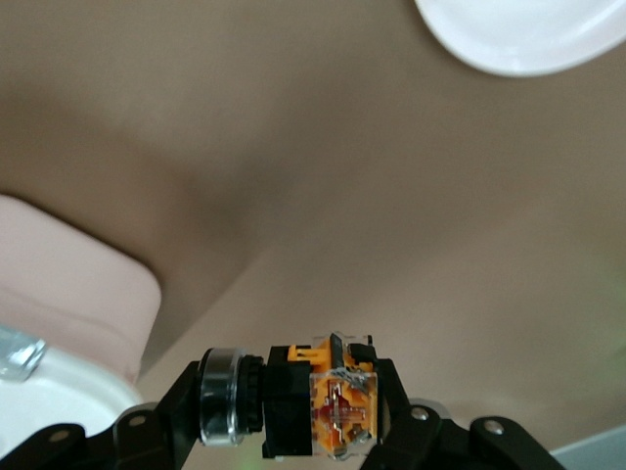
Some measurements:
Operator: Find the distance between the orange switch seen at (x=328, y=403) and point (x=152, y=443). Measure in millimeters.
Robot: 57
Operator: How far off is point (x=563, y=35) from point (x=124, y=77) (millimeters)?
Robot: 313
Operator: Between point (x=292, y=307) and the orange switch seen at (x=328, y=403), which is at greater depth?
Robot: point (x=292, y=307)
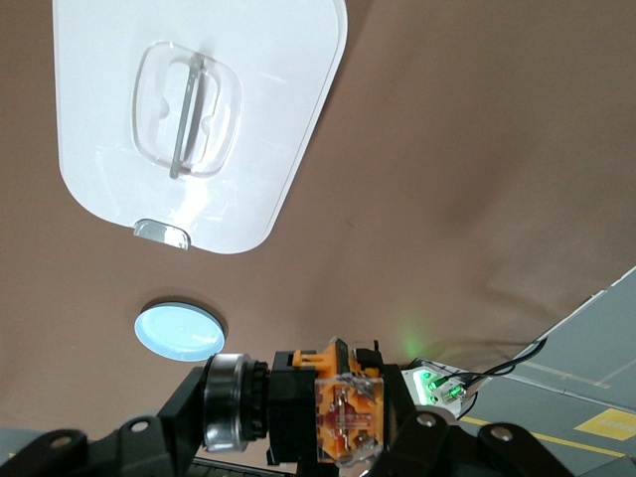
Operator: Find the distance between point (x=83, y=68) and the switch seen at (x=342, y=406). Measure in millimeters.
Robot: 371
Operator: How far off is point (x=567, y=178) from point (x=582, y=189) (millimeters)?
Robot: 36
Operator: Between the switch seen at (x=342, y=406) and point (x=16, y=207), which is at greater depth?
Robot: point (x=16, y=207)
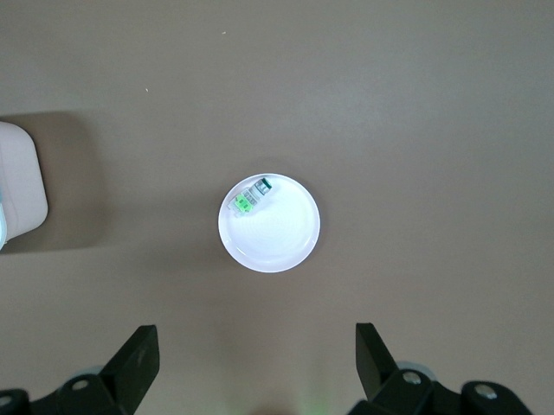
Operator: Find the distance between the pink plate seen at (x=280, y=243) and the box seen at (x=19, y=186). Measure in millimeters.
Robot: 451
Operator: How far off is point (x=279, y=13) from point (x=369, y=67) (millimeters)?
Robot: 177
